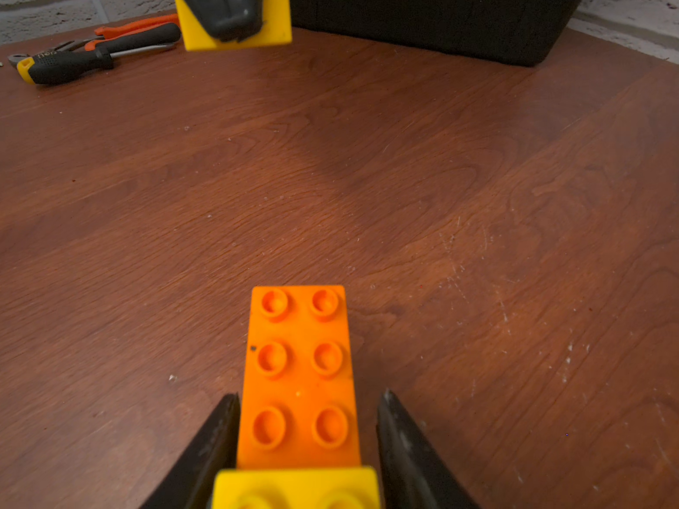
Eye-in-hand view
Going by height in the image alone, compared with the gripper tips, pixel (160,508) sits lower.
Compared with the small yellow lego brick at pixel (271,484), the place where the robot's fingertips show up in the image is higher.
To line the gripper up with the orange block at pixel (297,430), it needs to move 0.004 metres to the left.
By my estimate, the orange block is 0.072 metres from the camera.
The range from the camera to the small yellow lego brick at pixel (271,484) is 0.058 metres.
